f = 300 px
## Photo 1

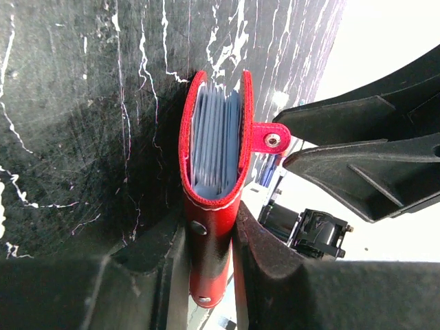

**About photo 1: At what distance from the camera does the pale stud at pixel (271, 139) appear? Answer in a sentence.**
It's roughly 122 mm from the lens.

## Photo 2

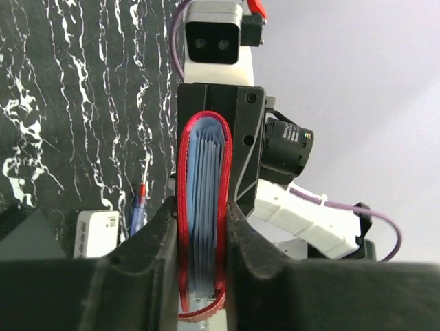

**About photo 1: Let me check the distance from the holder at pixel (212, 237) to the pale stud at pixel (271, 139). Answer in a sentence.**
It's about 46 mm.

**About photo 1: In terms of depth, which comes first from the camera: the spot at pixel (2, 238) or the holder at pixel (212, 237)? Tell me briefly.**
The spot at pixel (2, 238), it seems.

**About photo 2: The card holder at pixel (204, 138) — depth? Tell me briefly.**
Depth: 127 mm.

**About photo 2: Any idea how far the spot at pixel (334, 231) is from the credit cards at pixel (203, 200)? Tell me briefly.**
~321 mm

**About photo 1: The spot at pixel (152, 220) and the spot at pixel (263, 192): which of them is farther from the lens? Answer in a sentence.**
The spot at pixel (263, 192) is the farther one.

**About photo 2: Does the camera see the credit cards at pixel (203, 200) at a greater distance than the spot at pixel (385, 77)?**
No.

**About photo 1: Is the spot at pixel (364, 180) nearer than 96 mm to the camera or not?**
No.

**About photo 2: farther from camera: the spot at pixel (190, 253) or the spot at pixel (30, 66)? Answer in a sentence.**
The spot at pixel (30, 66) is the farther one.

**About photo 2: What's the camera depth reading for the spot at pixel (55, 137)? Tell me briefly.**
370 mm from the camera.

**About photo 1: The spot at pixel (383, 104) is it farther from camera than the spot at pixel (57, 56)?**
Yes.

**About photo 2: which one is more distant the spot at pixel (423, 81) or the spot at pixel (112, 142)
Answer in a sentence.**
The spot at pixel (423, 81) is the more distant one.

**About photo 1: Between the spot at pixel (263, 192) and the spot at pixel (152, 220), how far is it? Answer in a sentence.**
The distance is about 306 mm.

